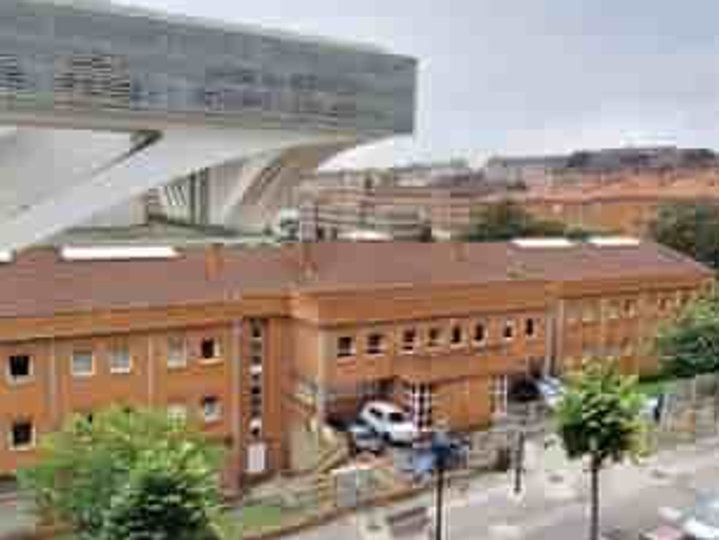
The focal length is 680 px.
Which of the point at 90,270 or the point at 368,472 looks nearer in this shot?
the point at 368,472

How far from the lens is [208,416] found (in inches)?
946

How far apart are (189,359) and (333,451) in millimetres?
5932

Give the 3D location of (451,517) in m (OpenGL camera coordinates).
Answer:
(2.60, -7.14, -19.69)

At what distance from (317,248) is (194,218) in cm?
4283

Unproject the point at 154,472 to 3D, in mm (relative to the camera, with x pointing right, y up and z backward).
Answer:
(-3704, -3629, -12038)

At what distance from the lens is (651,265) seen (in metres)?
37.2

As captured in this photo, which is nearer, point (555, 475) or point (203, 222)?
point (555, 475)

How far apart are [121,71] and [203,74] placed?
6.69m

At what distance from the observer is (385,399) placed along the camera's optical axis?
25.9m

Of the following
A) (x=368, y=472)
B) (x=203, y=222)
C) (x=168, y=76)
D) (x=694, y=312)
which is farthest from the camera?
(x=203, y=222)

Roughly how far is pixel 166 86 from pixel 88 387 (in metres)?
37.2

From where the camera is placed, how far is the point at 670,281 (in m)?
36.1

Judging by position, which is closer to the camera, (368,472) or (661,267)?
(368,472)

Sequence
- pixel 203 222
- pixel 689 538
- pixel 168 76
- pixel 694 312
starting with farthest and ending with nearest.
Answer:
1. pixel 203 222
2. pixel 168 76
3. pixel 694 312
4. pixel 689 538

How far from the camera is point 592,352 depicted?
33.8 m

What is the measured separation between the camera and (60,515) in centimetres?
1620

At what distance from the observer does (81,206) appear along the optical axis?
51776 millimetres

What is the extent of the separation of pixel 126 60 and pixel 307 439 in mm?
37960

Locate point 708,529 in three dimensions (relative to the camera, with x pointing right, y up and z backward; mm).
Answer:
(8748, -6532, -17441)

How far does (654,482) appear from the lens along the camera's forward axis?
22.1 metres

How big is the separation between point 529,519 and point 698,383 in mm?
11596

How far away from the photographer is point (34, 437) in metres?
21.2
